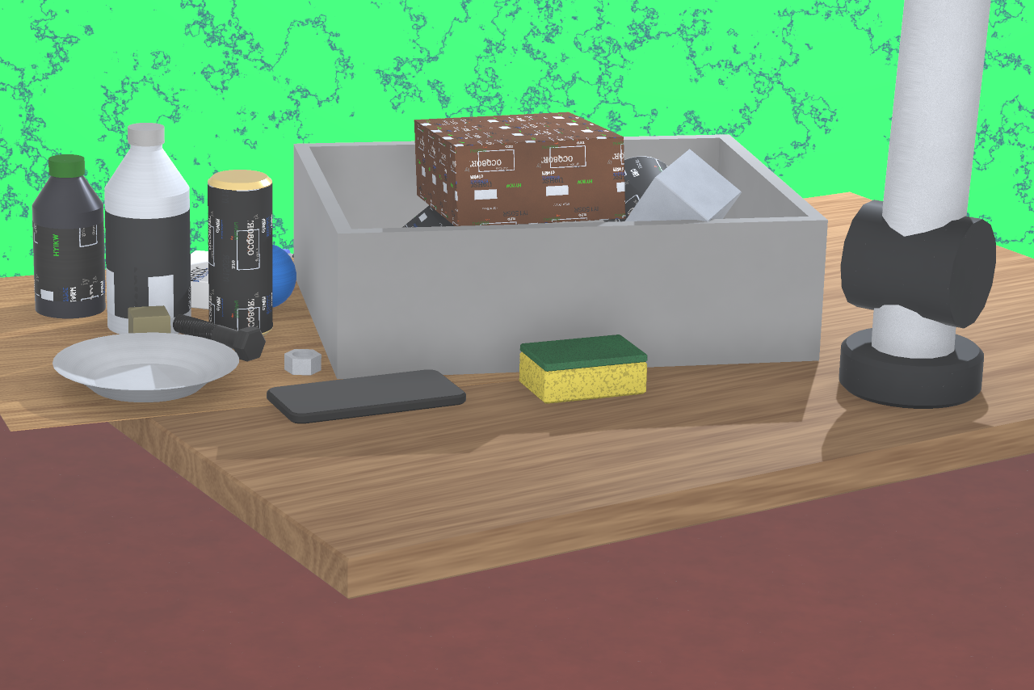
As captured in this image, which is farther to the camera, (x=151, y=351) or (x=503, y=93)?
(x=503, y=93)

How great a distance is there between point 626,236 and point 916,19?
0.941 feet

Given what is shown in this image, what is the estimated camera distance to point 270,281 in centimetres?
222.8

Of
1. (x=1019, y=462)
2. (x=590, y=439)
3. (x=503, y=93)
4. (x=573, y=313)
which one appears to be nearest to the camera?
(x=590, y=439)

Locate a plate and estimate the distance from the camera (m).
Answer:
(145, 365), 2.146 m

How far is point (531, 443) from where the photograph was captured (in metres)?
2.009

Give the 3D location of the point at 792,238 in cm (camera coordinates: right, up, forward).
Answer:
(22.3, 8.6, 217.7)

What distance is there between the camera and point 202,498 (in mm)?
3900

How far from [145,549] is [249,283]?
61.52 inches

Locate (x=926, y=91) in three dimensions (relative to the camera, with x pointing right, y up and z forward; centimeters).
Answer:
(31.5, 19.4, 206.3)

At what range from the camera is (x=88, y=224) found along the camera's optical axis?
225.6 centimetres

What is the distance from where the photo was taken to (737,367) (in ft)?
7.203

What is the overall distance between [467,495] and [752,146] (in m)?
2.717

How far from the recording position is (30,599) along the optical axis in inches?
139.10

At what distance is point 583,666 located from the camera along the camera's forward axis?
3.376 metres

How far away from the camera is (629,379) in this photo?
2114mm

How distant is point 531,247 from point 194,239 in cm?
257.8

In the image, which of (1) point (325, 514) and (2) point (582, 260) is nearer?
(1) point (325, 514)
